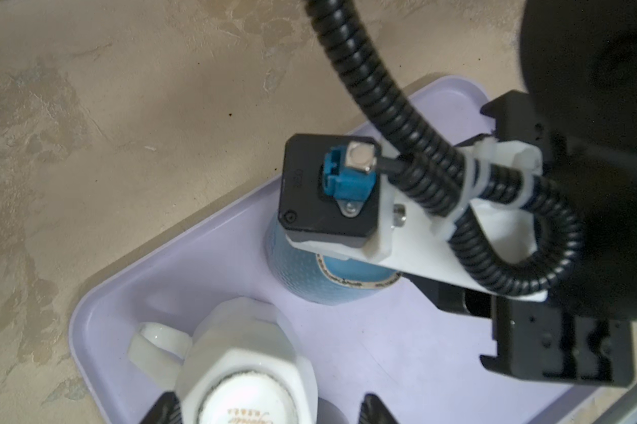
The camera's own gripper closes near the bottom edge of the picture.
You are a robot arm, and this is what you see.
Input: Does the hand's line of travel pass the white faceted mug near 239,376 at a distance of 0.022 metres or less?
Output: no
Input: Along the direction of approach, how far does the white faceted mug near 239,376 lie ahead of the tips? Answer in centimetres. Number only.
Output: 4.2
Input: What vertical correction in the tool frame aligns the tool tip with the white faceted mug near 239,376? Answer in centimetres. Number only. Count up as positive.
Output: -3.7
